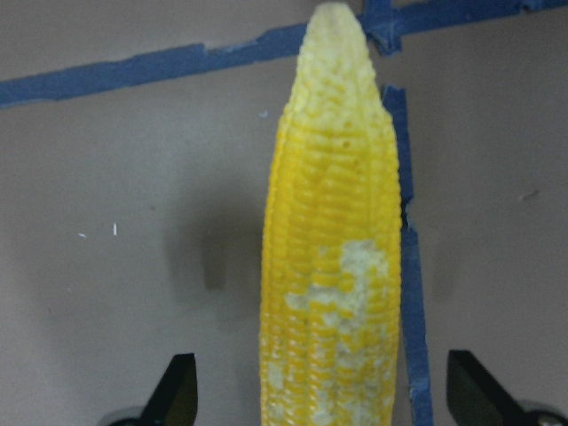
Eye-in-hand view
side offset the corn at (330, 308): 1 mm to the right
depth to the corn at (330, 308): 124 mm
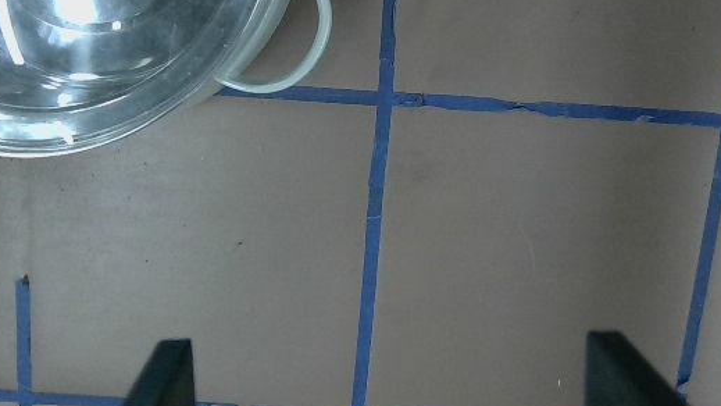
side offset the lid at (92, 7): 152 mm to the left
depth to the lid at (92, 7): 363 mm
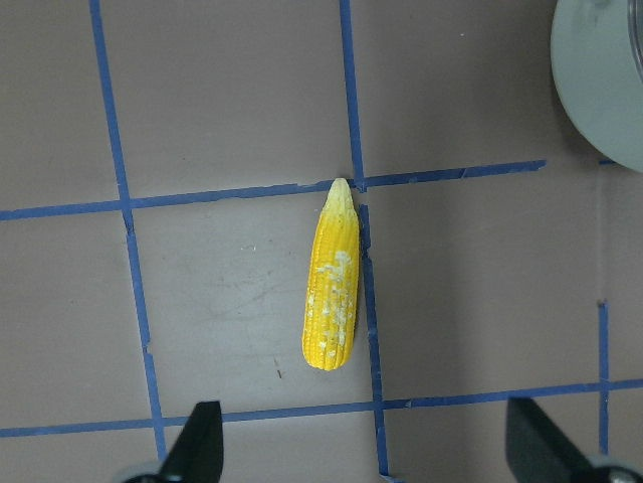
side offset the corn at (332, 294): 5 mm to the left
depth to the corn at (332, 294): 442 mm
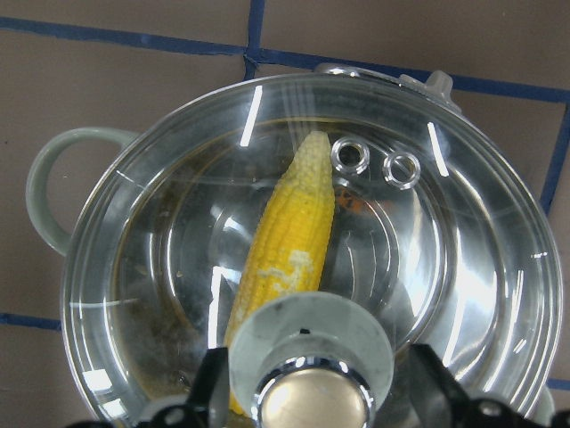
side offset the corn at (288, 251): 12 mm to the left
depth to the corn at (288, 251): 243 mm
